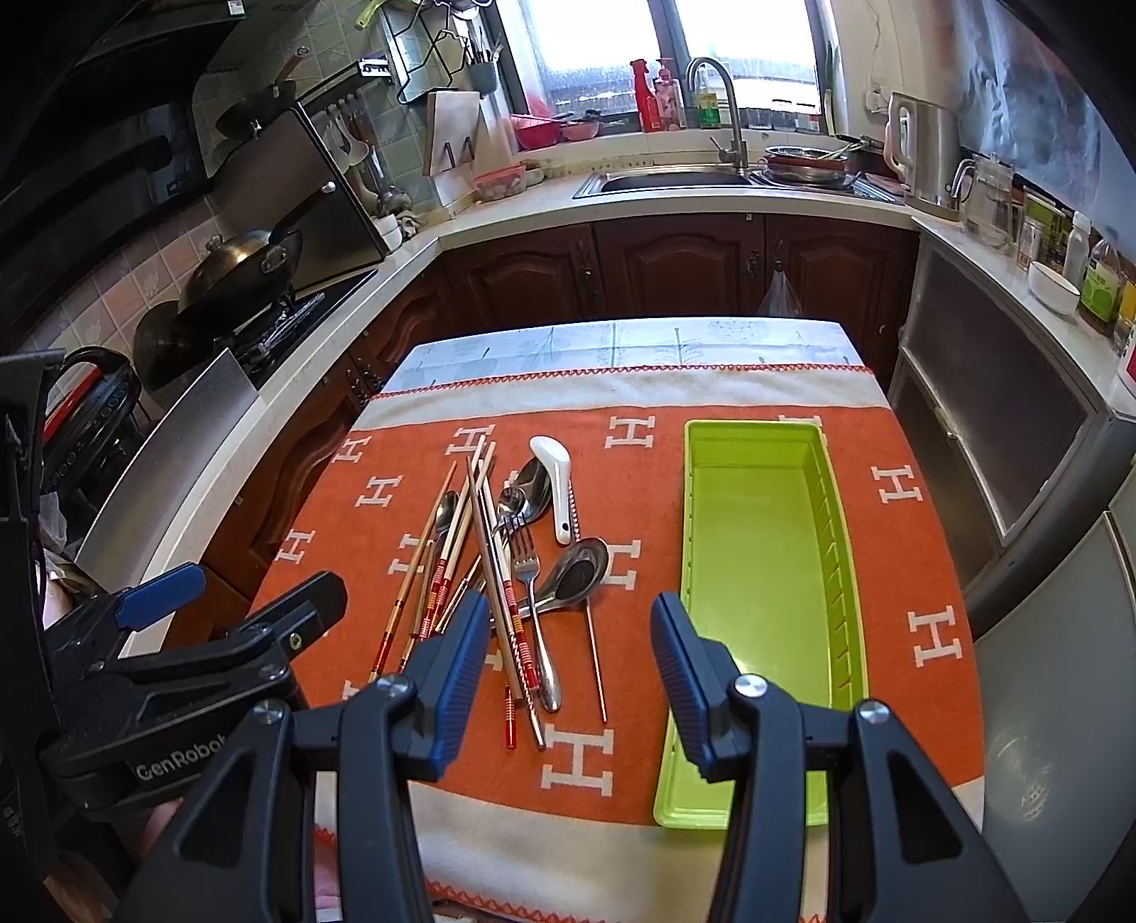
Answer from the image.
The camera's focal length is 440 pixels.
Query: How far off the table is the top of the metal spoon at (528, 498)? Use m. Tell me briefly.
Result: The top of the metal spoon at (528, 498) is 0.022 metres above the table.
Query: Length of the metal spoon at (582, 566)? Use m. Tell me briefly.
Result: Taking its longest dimension, the metal spoon at (582, 566) measures about 0.066 metres.
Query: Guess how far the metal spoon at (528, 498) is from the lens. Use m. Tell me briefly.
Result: Seen from the camera, the metal spoon at (528, 498) lies at a depth of 0.375 metres.
